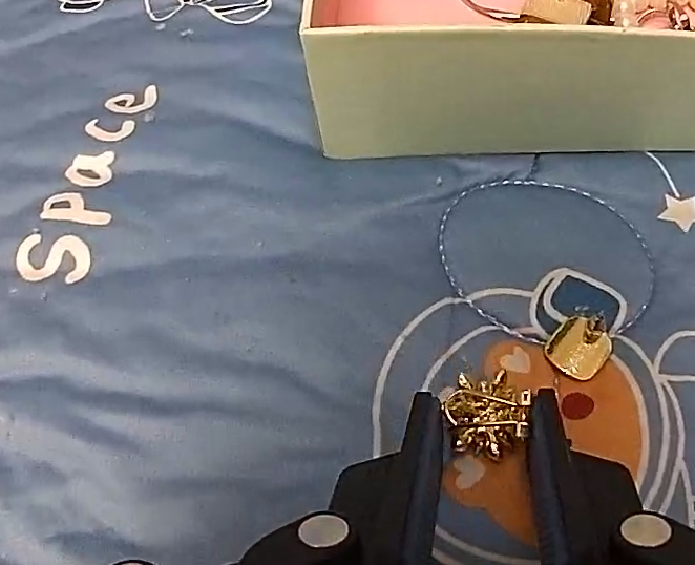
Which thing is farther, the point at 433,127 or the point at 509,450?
the point at 433,127

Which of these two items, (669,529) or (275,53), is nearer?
(669,529)

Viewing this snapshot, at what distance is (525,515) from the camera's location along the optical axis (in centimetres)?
11.3

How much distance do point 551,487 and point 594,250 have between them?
78 millimetres

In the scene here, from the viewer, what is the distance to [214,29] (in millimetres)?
208

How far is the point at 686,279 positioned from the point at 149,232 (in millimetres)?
134

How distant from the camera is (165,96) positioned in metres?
0.19

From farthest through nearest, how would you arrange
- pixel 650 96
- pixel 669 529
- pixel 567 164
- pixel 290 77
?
pixel 290 77, pixel 567 164, pixel 650 96, pixel 669 529

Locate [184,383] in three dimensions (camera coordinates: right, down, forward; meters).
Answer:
(-0.035, 0.021, 0.134)

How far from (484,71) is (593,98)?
0.03 m

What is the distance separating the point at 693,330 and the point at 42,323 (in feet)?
0.51

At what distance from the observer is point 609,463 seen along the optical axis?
9.4 centimetres

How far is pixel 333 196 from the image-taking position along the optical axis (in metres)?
0.16

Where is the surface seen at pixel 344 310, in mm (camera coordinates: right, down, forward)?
(-1, 6, 143)

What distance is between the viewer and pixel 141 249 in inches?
6.13

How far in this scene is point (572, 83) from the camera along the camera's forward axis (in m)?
0.15

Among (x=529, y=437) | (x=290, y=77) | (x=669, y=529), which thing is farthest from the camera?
(x=290, y=77)

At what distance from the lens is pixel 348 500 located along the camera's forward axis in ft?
0.31

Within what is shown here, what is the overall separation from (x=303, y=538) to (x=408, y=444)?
28 millimetres

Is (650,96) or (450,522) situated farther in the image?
(650,96)

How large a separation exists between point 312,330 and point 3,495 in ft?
0.26

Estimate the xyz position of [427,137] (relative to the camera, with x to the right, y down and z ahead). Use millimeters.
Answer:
(21, -38, 166)

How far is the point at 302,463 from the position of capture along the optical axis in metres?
0.12
